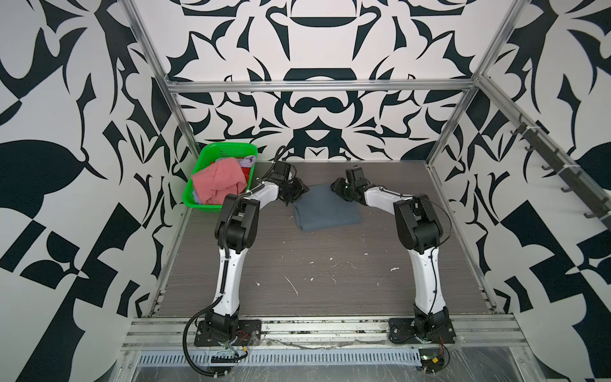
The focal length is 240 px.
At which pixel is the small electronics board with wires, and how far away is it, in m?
(431, 360), 0.713 m
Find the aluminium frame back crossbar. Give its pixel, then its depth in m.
(403, 82), 0.979 m
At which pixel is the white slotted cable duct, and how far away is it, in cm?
(388, 355), 71.9 cm
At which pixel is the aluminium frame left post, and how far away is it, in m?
(135, 17), 0.765 m
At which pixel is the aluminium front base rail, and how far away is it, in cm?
(143, 332), 76.6 cm
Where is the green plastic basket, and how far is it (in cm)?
(211, 152), 117.7 cm
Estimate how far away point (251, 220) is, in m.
0.615
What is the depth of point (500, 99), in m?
0.804
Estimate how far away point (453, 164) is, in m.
1.088
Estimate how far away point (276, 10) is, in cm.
76.9
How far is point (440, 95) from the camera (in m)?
1.006
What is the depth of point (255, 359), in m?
0.713
